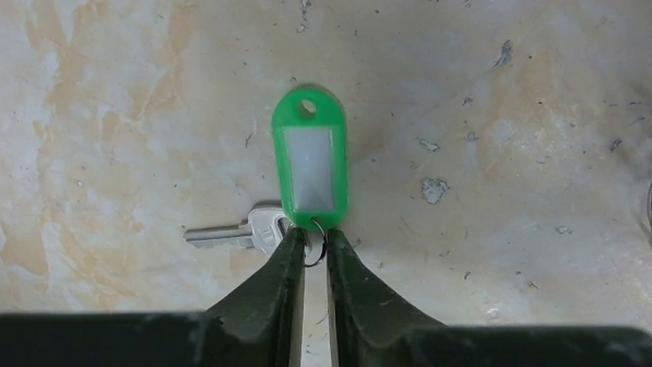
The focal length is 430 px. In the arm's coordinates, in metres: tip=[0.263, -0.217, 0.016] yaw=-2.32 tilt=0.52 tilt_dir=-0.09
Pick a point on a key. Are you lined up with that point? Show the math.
Key: pixel (261, 233)
Going straight down, the gripper lands at: (318, 241)
Gap right in the picture ≈ -0.023 m
Gap up in the picture ≈ -0.002 m
Picture right, in the arm's axes = (cos(yaw), sin(yaw)) = (cos(-2.32), sin(-2.32)) = (-0.681, -0.732)
Picture up, in the arm's axes = (-sin(yaw), cos(yaw)) = (0.732, -0.681)
Move = gap right × picture right + gap up × picture up = -0.023 × (-0.681, -0.732) + (-0.002) × (0.732, -0.681) = (0.014, 0.018) m
Goal = tip + move = (0.263, -0.217) + (0.014, 0.018) = (0.277, -0.199) m
Length of the move = √(0.014² + 0.018²) = 0.023 m
Lined up (within 0.02 m)? 0.023 ≥ 0.02, so no
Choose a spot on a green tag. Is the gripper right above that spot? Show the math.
Green tag: pixel (307, 118)
Going straight down, the gripper lands at: (318, 241)
Gap right in the picture ≈ -0.003 m
Gap up in the picture ≈ 0.045 m
Picture right, in the arm's axes = (cos(yaw), sin(yaw)) = (cos(-2.32), sin(-2.32)) = (-0.681, -0.732)
Picture up, in the arm's axes = (-sin(yaw), cos(yaw)) = (0.732, -0.681)
Move = gap right × picture right + gap up × picture up = -0.003 × (-0.681, -0.732) + 0.045 × (0.732, -0.681) = (0.035, -0.028) m
Goal = tip + move = (0.263, -0.217) + (0.035, -0.028) = (0.298, -0.245) m
Length of the move = √(0.035² + (-0.028)²) = 0.045 m
Lined up (within 0.02 m)? 0.045 ≥ 0.02, so no
